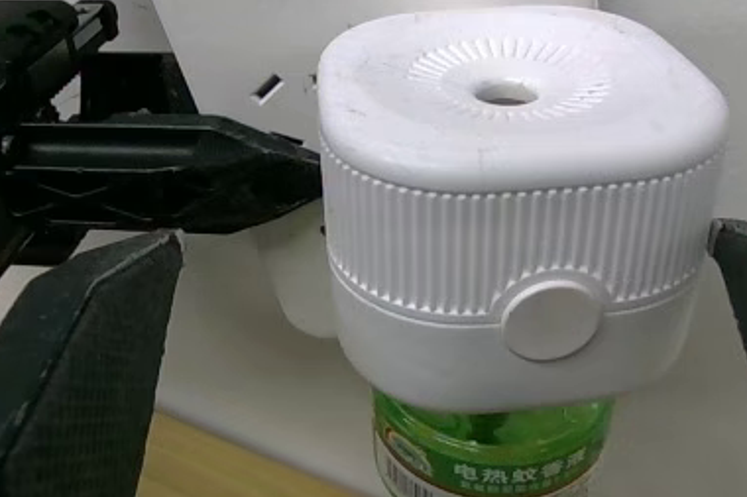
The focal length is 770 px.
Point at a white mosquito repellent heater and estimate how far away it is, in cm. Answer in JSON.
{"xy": [512, 213], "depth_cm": 9.1}
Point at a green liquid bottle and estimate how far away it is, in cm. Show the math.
Location: (490, 456)
Edges: (377, 467), (590, 474)
Size in the image = sqrt((590 - 377)^2 + (474 - 467)^2) = 213 px
True size ≈ 3.8 cm
Depth = focal length * true size / size in the image = 770 * 3.8 / 213 = 13.7 cm
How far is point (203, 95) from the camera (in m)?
0.163
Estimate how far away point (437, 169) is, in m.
0.090
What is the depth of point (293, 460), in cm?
36.5
